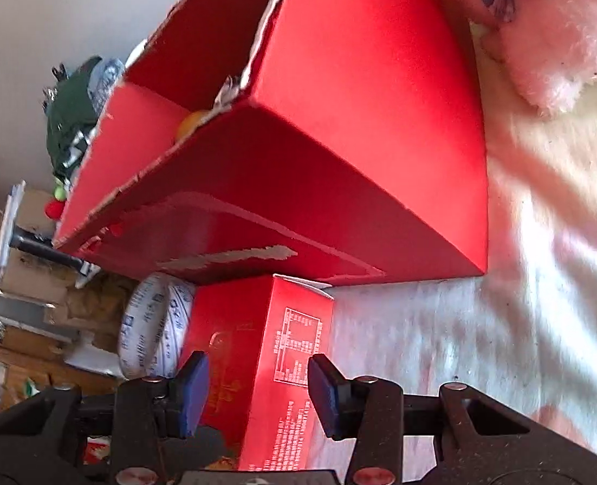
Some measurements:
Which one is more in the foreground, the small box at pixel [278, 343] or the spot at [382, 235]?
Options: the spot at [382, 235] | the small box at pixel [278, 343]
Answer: the spot at [382, 235]
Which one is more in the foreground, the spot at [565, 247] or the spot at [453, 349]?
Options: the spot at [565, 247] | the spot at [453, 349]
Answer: the spot at [565, 247]
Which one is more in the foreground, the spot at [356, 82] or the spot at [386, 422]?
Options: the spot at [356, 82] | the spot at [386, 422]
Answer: the spot at [386, 422]
